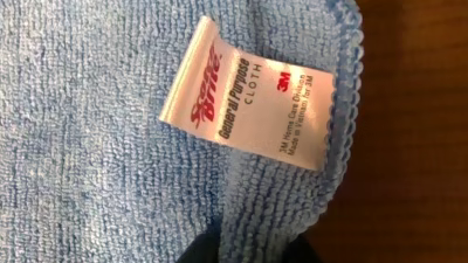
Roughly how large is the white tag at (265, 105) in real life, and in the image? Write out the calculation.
Real size ≈ 3.9 cm
Edges: (180, 69), (328, 132)
Size in pixels = √((328 - 180)² + (132 - 69)²) = 161 px
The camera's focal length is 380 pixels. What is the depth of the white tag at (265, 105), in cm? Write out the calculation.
Depth = focal length × real size / size in pixels = 380 × 3.9 / 161 = 9.2 cm
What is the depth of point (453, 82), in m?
0.088
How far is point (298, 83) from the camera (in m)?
0.087
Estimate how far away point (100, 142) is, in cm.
10.0
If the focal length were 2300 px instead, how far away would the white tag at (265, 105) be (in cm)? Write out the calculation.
Depth = focal length × real size / size in pixels = 2300 × 3.9 / 161 = 55.7 cm
